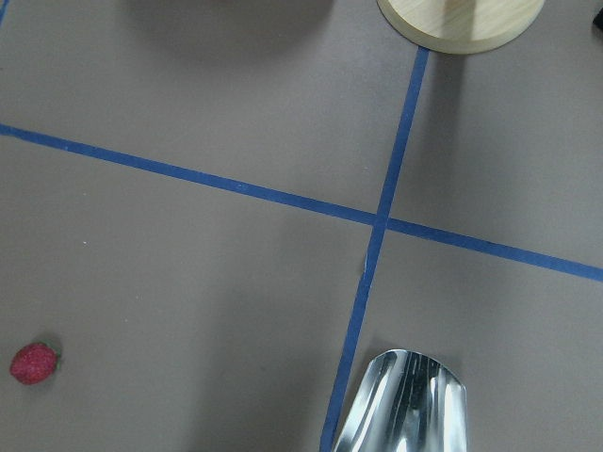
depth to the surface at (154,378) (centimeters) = 35
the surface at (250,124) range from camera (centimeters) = 38
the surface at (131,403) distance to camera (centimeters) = 35
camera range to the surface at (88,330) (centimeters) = 36
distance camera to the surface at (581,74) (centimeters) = 36
